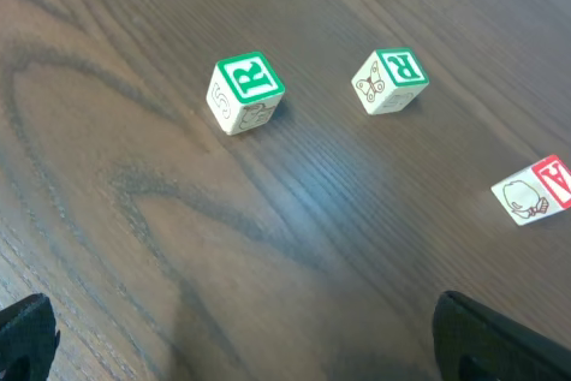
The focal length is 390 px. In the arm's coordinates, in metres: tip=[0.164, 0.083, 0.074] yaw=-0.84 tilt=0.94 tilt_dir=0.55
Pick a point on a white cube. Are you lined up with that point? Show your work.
White cube: at (542, 190)
Going straight down, the gripper lands at: (188, 353)
Error right in the picture ≈ 0.200 m
Error up in the picture ≈ 0.093 m
Picture right, in the arm's axes = (cos(yaw), sin(yaw)) = (cos(-0.84), sin(-0.84)) = (0.667, -0.745)
Picture up, in the arm's axes = (-sin(yaw), cos(yaw)) = (0.745, 0.667)
Move = error right × picture right + error up × picture up = 0.200 × (0.667, -0.745) + 0.093 × (0.745, 0.667) = (0.203, -0.087) m
Target = tip + move = (0.164, 0.083) + (0.203, -0.087) = (0.367, -0.004) m
Length of the move = √(0.203² + (-0.087)²) = 0.221 m
Lined up (within 0.02 m)? 0.221 ≥ 0.02, so no
